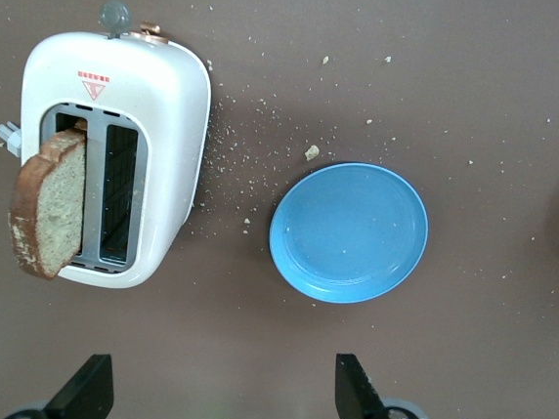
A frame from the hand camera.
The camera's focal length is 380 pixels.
For the slice and the blue plate at column 349, row 230, which is closer to the gripper's fingertips?
the slice
Given that the slice won't move, must the toaster go left or right to reach it?
left
In the image, does the blue plate at column 349, row 230 appear up or down from the toaster?
down
When the toaster is the comparison point, does the blue plate at column 349, row 230 sit closer to the camera or farther from it?
farther
